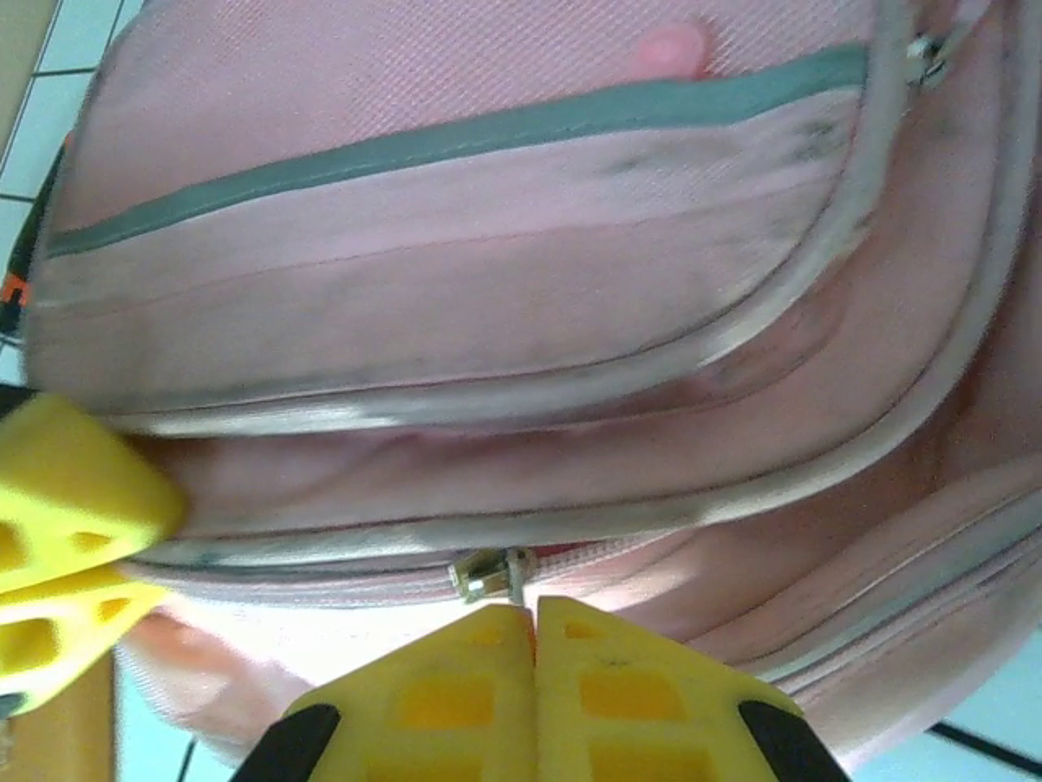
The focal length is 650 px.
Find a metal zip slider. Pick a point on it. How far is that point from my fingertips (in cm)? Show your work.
Where the fingertips would meet: pixel (534, 635), depth ≈ 9.3 cm
Metal zip slider: pixel (489, 572), depth ≈ 10.5 cm
Ahead = object depth - fingertip depth = 10.5 - 9.3 = 1.2 cm
Right of the fingertips ≈ -0.7 cm
Down from the fingertips ≈ -0.6 cm
Straight-line distance = sqrt(ahead^2 + right^2 + down^2) = sqrt(1.2^2 + (-0.7)^2 + (-0.6)^2) = 1.5 cm
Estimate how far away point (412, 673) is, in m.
0.07
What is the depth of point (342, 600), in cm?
11.3
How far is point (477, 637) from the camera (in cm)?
7.8
